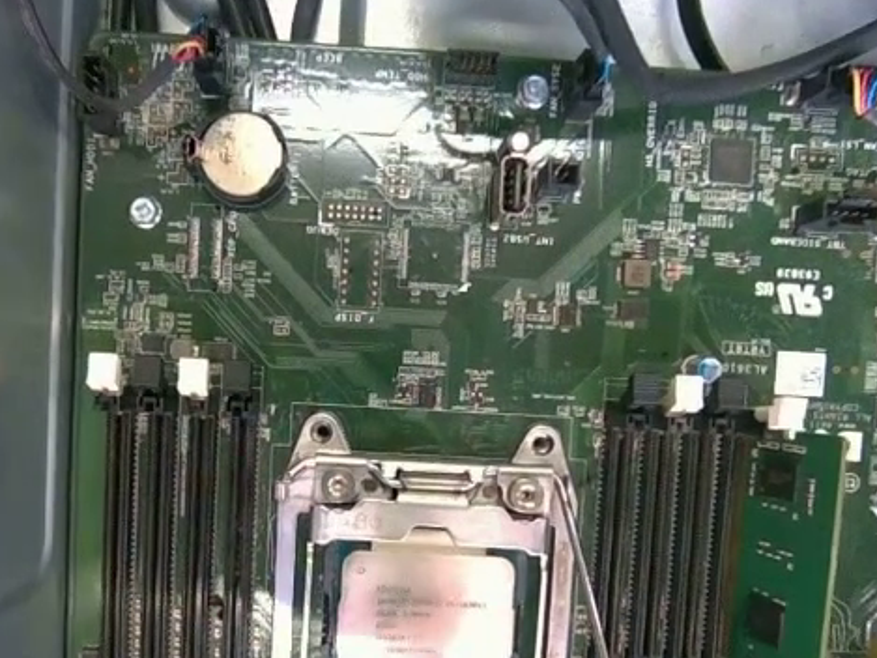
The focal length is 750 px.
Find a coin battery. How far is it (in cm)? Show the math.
Location: (238, 157)
Edge pixels: (215, 120), (272, 201)
Size in the image = √((272 − 215)² + (201 − 120)²) = 99 px
Physical size ≈ 2.3 cm
Distance from the camera = focal length × physical size / size in the image = 750 × 2.3 / 99 = 17.4 cm
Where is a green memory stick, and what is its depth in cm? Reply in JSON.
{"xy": [765, 617], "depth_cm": 17.3}
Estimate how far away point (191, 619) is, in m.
0.187
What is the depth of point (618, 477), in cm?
18.8
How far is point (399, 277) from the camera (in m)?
0.186
